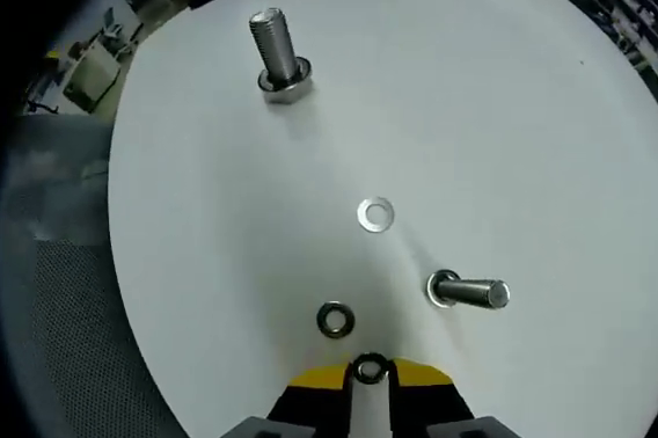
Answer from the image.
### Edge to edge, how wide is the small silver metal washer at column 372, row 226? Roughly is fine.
approx. 2 cm

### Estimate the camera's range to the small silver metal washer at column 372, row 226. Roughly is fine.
approx. 13 cm

